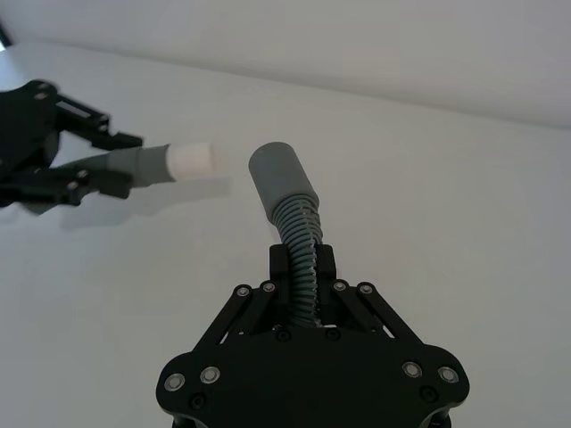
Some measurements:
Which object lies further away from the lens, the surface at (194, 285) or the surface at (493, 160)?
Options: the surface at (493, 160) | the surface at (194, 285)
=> the surface at (493, 160)
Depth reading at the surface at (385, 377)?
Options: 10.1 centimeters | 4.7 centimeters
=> 10.1 centimeters
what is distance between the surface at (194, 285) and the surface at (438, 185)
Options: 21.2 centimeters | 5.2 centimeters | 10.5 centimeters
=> 21.2 centimeters
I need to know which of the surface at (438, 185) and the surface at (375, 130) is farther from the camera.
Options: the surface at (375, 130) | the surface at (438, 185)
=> the surface at (375, 130)
